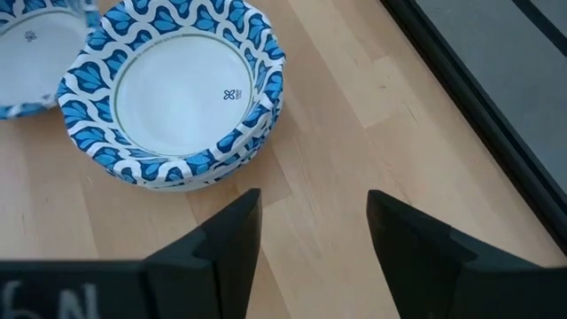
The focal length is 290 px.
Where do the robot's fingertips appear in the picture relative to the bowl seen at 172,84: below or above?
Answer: below
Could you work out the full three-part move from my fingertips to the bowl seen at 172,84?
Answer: left 11.5 centimeters, up 2.8 centimeters and forward 18.0 centimeters
